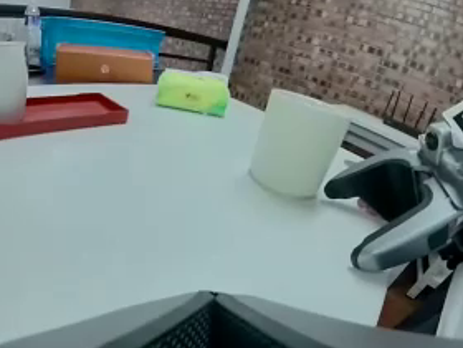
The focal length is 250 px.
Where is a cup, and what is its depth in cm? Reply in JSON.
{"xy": [301, 133], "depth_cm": 22.9}
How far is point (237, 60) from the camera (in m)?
2.436
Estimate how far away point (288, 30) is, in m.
2.009
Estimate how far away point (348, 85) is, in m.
1.790
